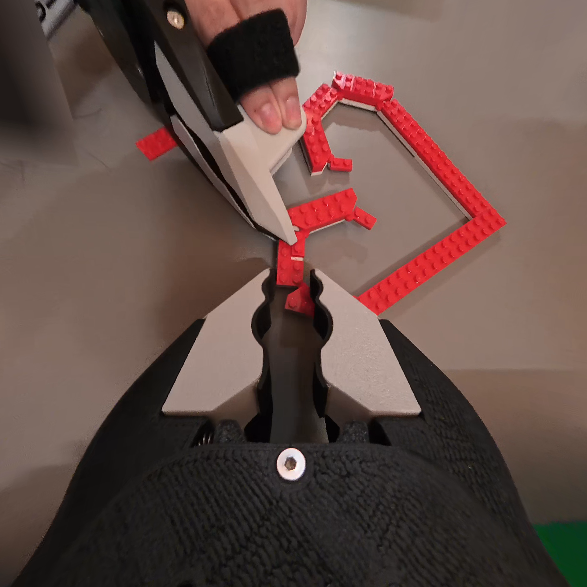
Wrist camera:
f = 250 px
* **the loose red plate located at column 155, row 144 camera depth:** 0.171 metres
* **camera-to-grey table located at column 127, row 286 distance:** 0.147 metres
* **closer to viewer the surface at column 31, row 357 vs the black strap located at column 256, row 54:** the black strap located at column 256, row 54
* **the surface at column 407, row 26 range from camera:** 0.229 metres
* **the surface at column 182, row 6 depth estimate:** 0.089 metres
* **range to the surface at column 44, row 356:** 0.134 metres
* **the surface at column 209, row 360 z distance from camera:** 0.078 metres
